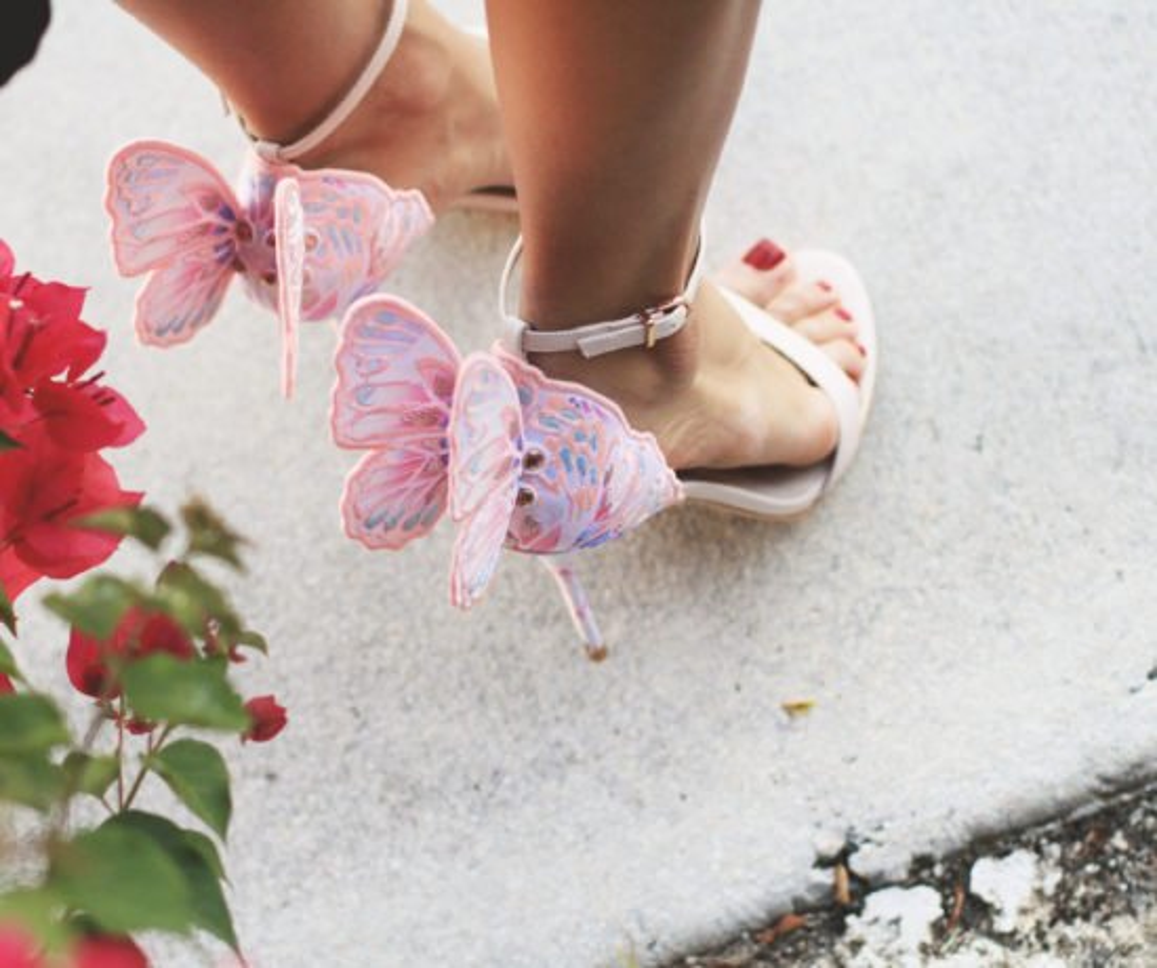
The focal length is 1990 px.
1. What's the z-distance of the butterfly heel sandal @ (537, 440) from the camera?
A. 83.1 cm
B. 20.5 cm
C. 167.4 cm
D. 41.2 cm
A.
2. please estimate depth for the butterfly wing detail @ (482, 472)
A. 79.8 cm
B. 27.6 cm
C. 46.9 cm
A.
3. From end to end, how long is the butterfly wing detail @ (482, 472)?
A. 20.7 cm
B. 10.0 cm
B.
